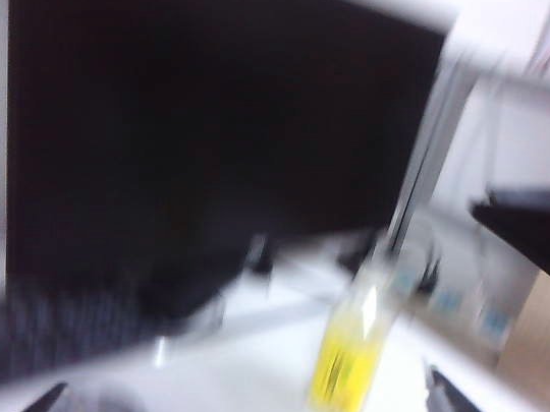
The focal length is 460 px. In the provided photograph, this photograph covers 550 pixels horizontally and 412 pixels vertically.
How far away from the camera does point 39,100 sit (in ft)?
1.212

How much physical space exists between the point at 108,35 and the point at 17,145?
0.372 feet

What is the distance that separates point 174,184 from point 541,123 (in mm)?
564

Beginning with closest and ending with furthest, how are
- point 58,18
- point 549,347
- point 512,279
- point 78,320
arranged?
point 58,18 → point 78,320 → point 549,347 → point 512,279

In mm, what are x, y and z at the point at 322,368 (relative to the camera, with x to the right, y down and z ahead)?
(44, 153, 432)

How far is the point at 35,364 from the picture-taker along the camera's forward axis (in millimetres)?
431

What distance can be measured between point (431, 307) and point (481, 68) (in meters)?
0.417

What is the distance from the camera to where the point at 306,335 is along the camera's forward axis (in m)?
0.594

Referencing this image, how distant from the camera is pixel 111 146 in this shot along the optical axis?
1.378 ft

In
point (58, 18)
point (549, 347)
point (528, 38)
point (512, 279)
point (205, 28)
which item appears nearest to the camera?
point (58, 18)

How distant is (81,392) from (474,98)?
2.377ft

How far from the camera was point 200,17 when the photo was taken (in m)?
0.412

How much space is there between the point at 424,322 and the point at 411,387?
0.260 meters

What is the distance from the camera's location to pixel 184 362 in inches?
19.82

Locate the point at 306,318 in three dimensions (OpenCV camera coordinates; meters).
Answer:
(0.042, 0.154, 0.629)

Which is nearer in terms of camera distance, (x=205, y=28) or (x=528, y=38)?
(x=205, y=28)

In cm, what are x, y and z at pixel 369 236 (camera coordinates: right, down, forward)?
(14.9, 4.8, 72.3)

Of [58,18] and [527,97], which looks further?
[527,97]

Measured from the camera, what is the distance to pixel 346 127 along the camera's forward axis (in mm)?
583

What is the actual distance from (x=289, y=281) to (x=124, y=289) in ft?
0.845

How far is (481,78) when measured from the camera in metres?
0.780

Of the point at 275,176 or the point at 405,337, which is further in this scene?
the point at 405,337

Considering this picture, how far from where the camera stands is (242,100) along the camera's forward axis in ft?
1.564
